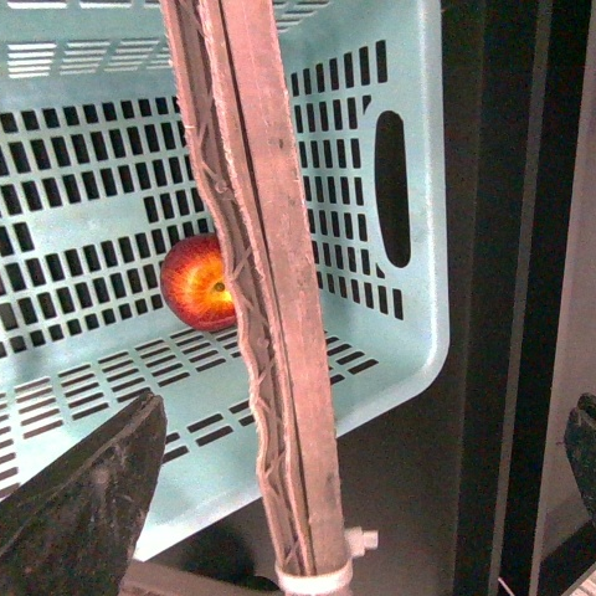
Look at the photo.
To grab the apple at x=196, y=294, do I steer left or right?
left
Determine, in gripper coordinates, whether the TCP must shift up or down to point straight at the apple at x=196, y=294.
down
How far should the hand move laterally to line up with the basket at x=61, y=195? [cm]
20.1 cm left
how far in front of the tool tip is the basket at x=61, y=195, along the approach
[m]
around 0.277 m
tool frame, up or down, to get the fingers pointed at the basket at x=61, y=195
down
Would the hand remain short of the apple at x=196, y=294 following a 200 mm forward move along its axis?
yes
